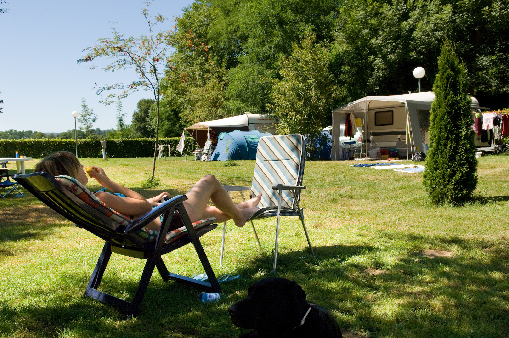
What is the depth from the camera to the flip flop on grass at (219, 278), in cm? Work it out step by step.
Edge pixels: (191, 277), (240, 278)
Actual size across the line of sight ~ 40.0 cm
Size in the image = sqrt((240 - 191)**2 + (278 - 277)**2) = 49 px
Focal length ~ 370 px
Depth = focal length * actual size / size in the image = 370 * 40.0 / 49 = 302.0 cm
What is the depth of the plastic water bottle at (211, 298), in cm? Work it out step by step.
Edge pixels: (198, 296), (227, 296)
Actual size across the line of sight ~ 20.2 cm
Size in the image = 227 - 198 = 29 px
Depth = focal length * actual size / size in the image = 370 * 20.2 / 29 = 257.7 cm
